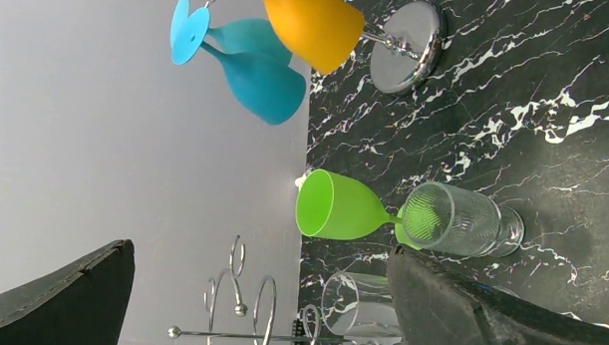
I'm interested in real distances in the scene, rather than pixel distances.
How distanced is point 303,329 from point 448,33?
1.779 feet

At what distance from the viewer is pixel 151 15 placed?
0.814 m

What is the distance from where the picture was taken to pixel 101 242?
0.662 m

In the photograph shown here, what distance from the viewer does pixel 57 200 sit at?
25.36 inches

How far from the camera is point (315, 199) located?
1.808ft

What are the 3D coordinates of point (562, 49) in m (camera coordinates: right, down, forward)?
(0.271, -0.129, 0.485)

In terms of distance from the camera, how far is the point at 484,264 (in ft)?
1.642

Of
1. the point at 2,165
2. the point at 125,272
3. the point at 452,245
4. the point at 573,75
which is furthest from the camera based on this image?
the point at 2,165

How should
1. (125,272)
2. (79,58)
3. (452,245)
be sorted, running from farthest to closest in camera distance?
(79,58)
(452,245)
(125,272)

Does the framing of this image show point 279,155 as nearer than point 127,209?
No

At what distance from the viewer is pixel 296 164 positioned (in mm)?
904

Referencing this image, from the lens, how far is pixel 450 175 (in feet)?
1.885

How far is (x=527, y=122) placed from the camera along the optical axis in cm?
50.0

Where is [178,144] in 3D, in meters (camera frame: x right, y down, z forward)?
(-0.231, -0.052, 0.777)

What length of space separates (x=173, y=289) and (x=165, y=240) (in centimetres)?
8.4

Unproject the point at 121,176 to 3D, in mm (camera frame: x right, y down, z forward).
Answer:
(-311, 7, 706)

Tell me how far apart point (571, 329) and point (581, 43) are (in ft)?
1.583

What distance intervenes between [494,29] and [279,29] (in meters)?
0.275

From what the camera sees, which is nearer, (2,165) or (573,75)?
(573,75)

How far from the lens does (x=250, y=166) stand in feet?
2.775

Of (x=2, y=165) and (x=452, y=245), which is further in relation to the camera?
(x=2, y=165)

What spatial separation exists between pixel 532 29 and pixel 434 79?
0.144 meters

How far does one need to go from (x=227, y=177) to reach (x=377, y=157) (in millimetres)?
284
